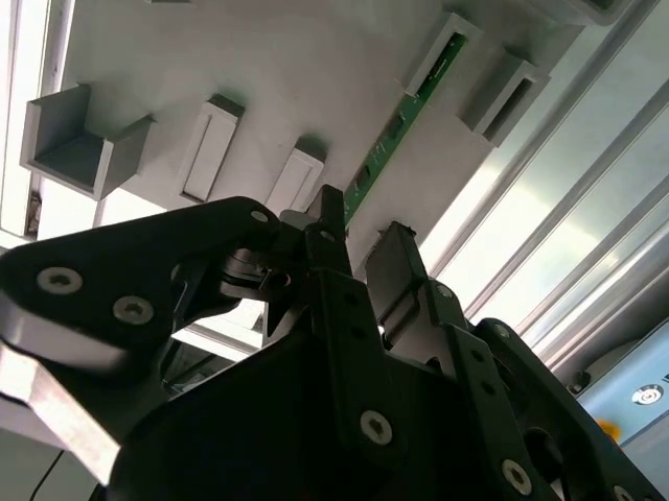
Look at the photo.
Question: What's the z-distance of the spot at pixel column 98, row 320 from the camera? Report lengths in cm. Format: JSON
Answer: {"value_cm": 6.5}

Question: Could you estimate how far the ram @ column 402, row 119 is from the camera? Report lengths in cm. Format: JSON
Answer: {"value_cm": 19.5}

Question: Between the spot at pixel column 612, row 395 and the spot at pixel column 581, row 467, which is nearer the lens? Format: JSON
Answer: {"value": "spot at pixel column 581, row 467"}

Question: How far back from the spot at pixel column 202, row 304 is the spot at pixel column 438, row 256 along the optical axis? Report lengths in cm. Format: JSON
Answer: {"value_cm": 15.5}

Question: Between the spot at pixel column 612, row 395 and the ram @ column 402, row 119, how far is it? Report lengths in cm. Format: JSON
Answer: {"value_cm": 21.7}

Question: Say the depth of the spot at pixel column 387, row 194. Report lengths in cm. Format: JSON
Answer: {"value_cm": 22.7}

